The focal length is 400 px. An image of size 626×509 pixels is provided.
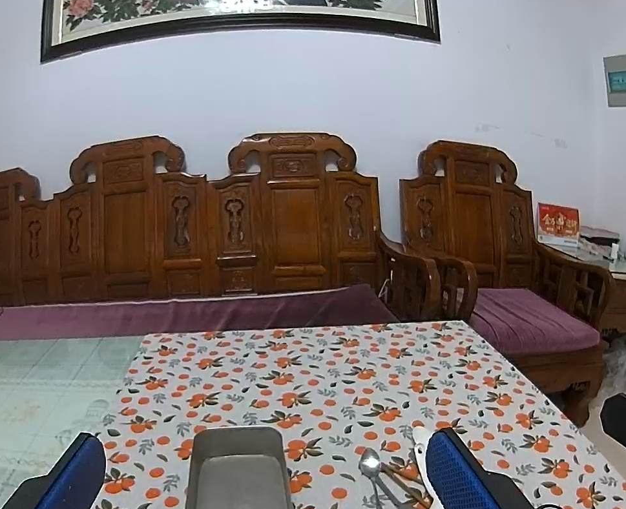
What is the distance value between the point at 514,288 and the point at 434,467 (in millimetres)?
1841

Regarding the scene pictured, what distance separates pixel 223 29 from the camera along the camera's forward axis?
1.50 m

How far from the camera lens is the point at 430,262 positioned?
1131 mm

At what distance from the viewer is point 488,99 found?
1706mm

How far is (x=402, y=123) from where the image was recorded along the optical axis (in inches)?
66.31

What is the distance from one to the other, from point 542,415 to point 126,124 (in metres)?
1.76

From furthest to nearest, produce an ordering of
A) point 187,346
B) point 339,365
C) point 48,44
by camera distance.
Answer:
point 48,44 → point 187,346 → point 339,365

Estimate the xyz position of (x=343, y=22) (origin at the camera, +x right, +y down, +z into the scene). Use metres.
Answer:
(0.162, -1.040, 1.557)

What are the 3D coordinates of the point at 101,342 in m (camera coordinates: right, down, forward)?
(-0.530, 0.209, 0.878)

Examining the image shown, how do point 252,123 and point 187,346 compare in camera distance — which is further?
point 252,123

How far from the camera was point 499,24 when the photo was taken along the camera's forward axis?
1.64 metres

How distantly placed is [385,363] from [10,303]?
5.503 ft

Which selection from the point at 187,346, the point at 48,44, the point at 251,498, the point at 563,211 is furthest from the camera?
the point at 563,211

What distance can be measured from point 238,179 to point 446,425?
1.29 meters

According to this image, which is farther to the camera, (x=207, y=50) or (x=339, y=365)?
(x=207, y=50)

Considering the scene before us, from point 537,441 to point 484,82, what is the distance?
169.1cm

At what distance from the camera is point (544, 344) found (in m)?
1.14

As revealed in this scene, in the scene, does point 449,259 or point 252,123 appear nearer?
point 449,259

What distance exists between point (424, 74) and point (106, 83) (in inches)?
55.16

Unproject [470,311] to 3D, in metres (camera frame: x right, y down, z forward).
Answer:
(0.481, 0.155, 1.132)

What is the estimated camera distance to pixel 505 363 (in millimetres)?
807

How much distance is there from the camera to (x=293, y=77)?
159.1cm

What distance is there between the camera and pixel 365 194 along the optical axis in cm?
167.1
